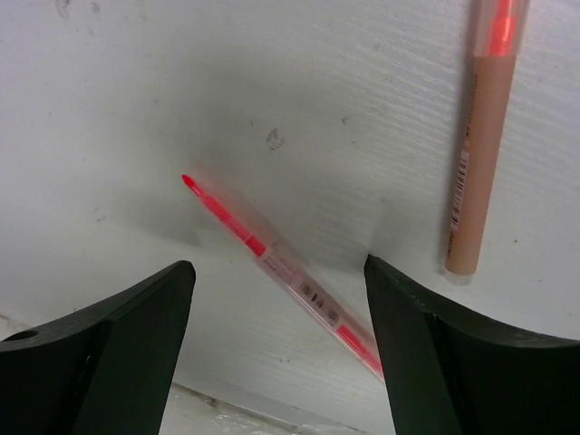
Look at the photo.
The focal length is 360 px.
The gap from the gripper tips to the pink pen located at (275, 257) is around 0.7 cm.
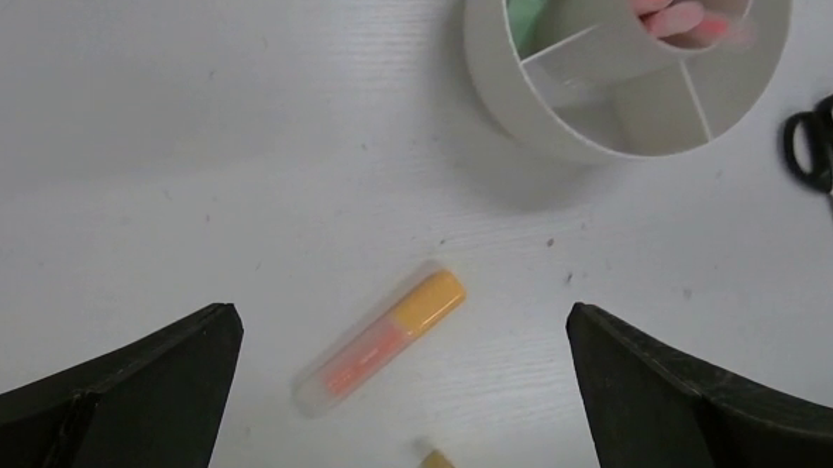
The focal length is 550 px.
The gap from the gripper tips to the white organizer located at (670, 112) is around 20.1 cm.
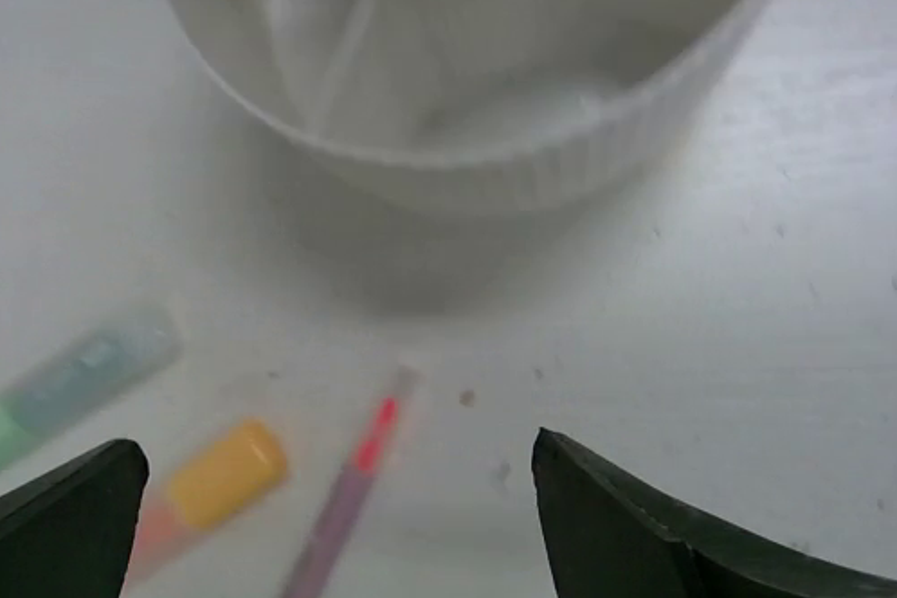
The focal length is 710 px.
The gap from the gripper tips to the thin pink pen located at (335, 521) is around 10.4 cm.
